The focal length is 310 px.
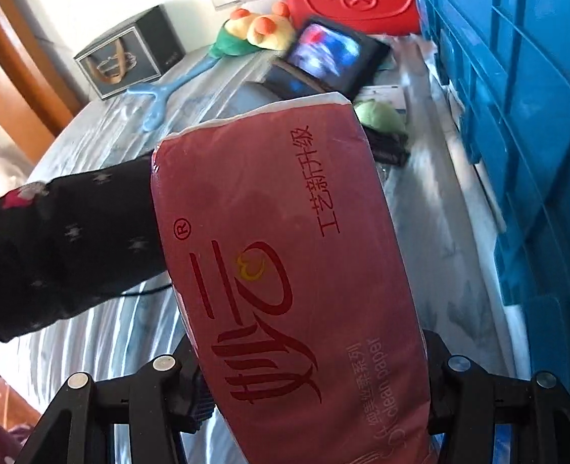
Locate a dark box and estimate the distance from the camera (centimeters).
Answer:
(126, 52), 61.0 centimeters

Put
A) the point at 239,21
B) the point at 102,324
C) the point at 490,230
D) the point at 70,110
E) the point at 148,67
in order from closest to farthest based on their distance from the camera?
the point at 490,230
the point at 102,324
the point at 239,21
the point at 148,67
the point at 70,110

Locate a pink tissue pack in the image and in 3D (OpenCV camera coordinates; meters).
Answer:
(288, 259), at (0.001, 0.006, 0.073)

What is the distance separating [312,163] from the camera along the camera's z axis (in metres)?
0.07

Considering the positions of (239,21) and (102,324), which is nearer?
(102,324)

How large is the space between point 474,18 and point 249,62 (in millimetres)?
523

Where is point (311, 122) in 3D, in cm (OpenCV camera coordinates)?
(0.6, -2.7, 7.4)

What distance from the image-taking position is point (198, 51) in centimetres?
70.2

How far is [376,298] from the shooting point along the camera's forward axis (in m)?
0.07

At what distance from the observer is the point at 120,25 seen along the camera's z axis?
606 mm

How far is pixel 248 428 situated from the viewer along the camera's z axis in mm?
71

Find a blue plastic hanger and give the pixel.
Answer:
(166, 92)

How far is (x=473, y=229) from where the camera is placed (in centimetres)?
25.0

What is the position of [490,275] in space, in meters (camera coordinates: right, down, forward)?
(0.172, 0.039, 0.220)

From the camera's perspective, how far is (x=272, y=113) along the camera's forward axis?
2.95 inches

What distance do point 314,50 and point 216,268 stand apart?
217 mm

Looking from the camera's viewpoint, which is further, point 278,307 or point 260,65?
point 260,65

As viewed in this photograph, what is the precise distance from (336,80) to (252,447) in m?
0.23

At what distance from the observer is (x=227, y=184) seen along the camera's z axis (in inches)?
2.88
